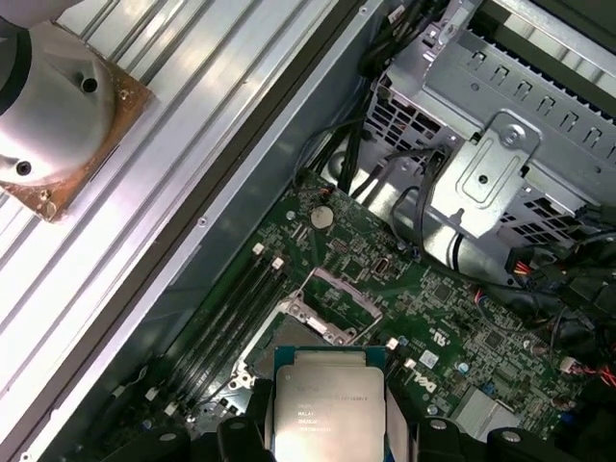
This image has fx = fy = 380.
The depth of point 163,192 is 36.1 cm.
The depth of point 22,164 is 33.2 cm.
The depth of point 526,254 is 29.2 cm.
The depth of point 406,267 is 33.2 cm.
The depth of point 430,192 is 25.9 cm.
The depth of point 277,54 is 37.2 cm.
